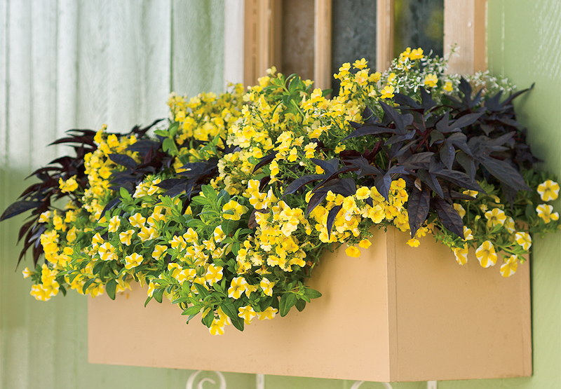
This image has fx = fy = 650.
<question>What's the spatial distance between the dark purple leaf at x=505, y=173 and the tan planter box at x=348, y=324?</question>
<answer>320 mm.</answer>
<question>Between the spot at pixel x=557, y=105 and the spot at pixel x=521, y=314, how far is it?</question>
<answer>335 mm.</answer>
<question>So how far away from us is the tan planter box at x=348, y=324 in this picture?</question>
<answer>974 mm.</answer>
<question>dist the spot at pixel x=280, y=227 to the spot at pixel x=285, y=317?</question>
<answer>185 mm.</answer>
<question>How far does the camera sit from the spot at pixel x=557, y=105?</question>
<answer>1022 mm.</answer>
